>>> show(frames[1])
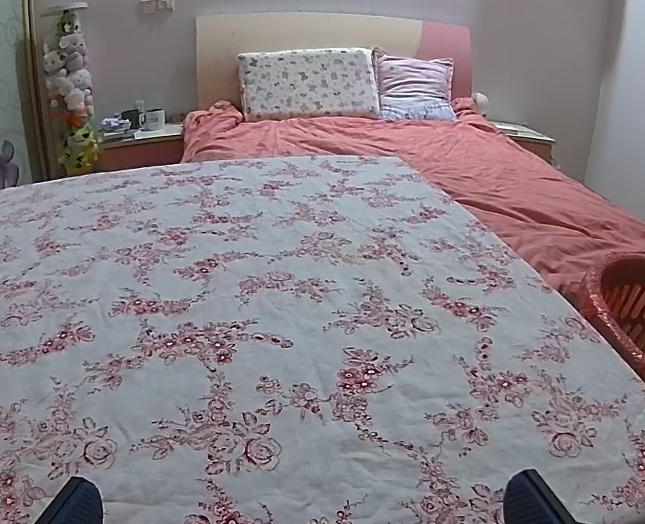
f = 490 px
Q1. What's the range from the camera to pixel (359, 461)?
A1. 20.3 centimeters

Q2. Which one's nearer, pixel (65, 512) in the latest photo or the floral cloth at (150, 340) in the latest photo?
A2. pixel (65, 512) in the latest photo

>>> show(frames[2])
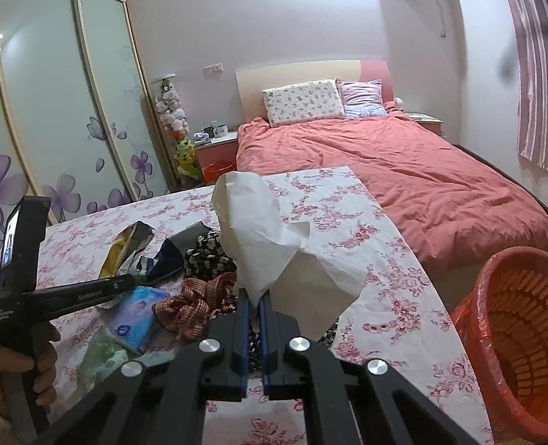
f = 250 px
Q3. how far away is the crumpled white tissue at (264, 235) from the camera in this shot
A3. 13.0 centimeters

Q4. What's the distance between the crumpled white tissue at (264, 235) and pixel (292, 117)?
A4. 207.4 centimeters

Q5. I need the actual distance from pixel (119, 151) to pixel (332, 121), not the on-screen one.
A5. 169.1 centimeters

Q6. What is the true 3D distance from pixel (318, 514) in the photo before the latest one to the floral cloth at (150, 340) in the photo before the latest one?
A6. 15.3 centimeters

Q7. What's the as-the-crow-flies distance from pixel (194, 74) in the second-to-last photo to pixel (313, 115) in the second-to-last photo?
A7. 69.6 centimeters

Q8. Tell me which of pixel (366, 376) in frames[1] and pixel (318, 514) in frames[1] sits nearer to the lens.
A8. pixel (318, 514) in frames[1]

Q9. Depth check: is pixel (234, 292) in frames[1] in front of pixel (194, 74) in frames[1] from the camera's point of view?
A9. yes

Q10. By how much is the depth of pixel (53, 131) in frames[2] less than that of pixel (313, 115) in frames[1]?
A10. 136.8 centimeters

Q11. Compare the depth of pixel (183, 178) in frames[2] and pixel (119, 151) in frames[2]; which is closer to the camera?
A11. pixel (119, 151) in frames[2]

